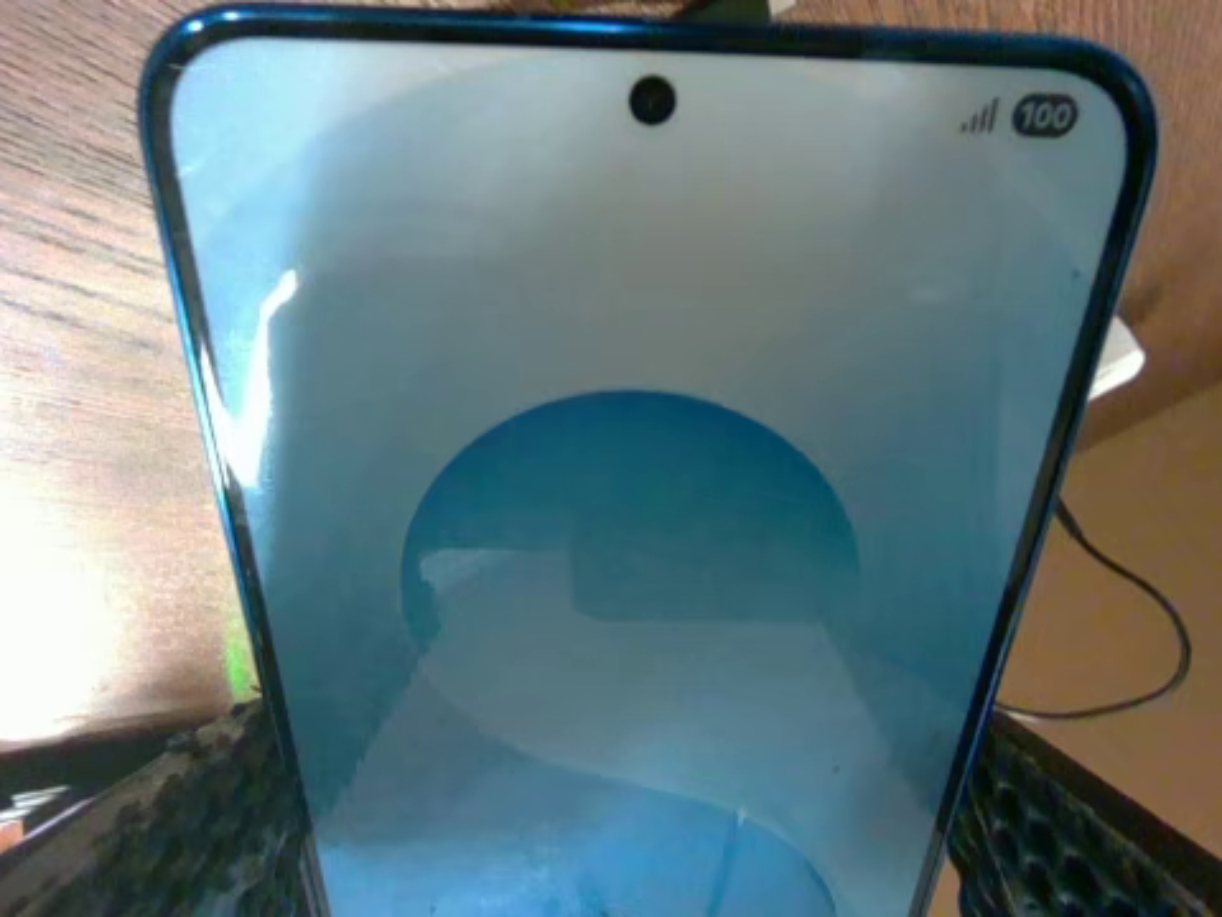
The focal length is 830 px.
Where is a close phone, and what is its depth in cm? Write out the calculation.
Position in the image: (645, 289)
Edge pixels: (210, 455), (1054, 490)
Size in pixels = sqrt((1054 - 210)**2 + (490 - 455)**2) = 845 px
Physical size ~ 7.8 cm
Distance from the camera = focal length * physical size / size in pixels = 830 * 7.8 / 845 = 7.7 cm
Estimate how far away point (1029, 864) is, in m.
0.079
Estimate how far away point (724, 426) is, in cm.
7.5
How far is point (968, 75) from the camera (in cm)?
6.3
